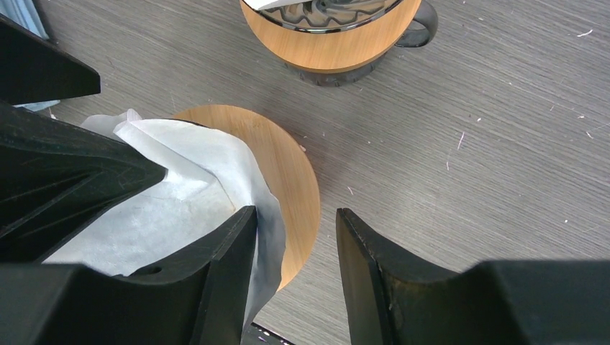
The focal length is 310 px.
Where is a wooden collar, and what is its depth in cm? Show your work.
Location: (331, 43)
Edges: (256, 36), (400, 36)
Size in pixels = 400 - 256 = 144 px
Real size ≈ 9.2 cm
Distance from the camera = focal length × real size / size in pixels = 310 × 9.2 / 144 = 19.8 cm
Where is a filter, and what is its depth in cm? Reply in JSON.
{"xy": [180, 194], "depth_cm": 15.1}
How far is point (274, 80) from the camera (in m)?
0.310
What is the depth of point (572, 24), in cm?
27.4
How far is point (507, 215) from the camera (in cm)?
29.5
